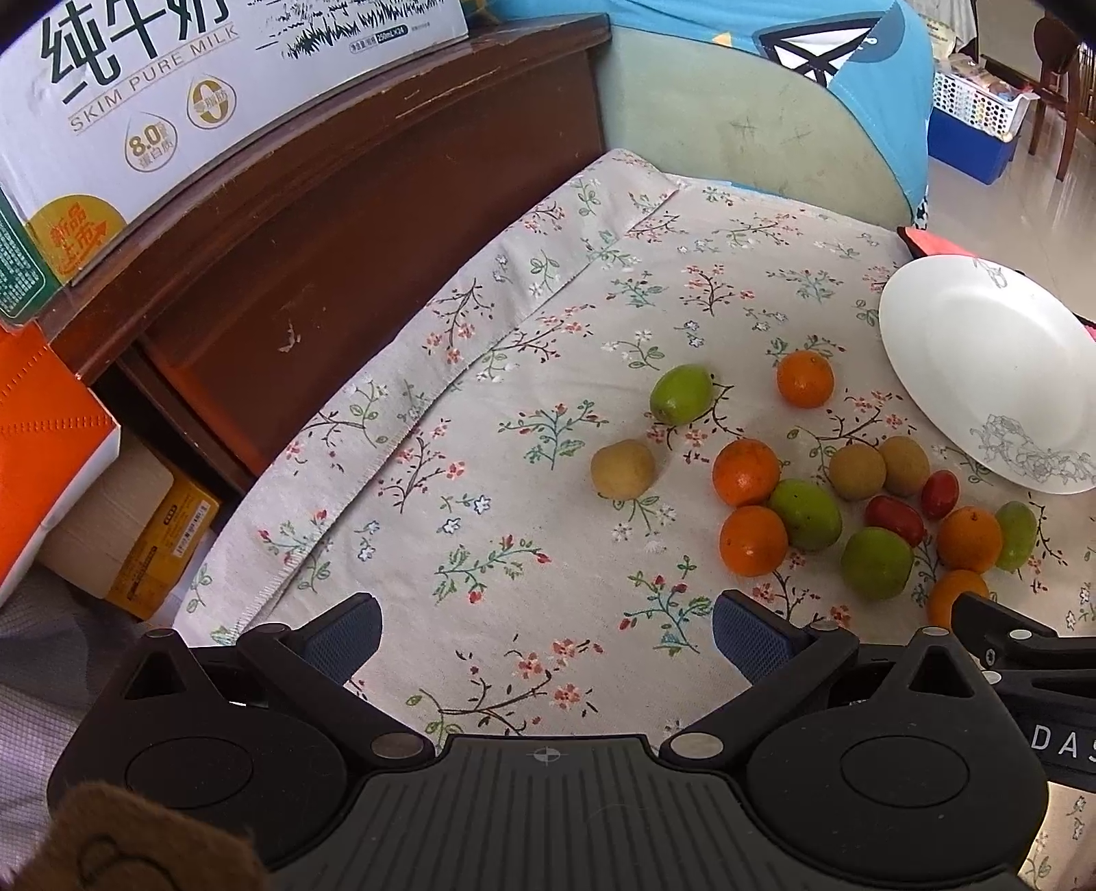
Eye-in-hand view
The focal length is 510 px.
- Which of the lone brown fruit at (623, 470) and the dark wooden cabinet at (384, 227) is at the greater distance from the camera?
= dark wooden cabinet
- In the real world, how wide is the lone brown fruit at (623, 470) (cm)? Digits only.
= 3.2
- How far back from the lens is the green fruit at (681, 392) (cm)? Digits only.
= 24.6
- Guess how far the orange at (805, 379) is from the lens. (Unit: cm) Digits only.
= 23.6
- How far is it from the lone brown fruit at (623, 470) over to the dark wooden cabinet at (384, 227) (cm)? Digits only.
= 19.7
